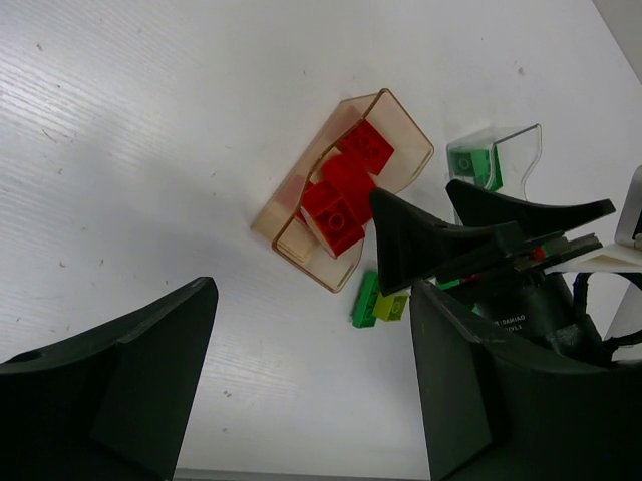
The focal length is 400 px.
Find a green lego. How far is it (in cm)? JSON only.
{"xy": [368, 291], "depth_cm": 42.0}
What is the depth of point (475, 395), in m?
0.075
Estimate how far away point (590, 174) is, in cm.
60.5
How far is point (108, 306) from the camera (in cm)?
31.3
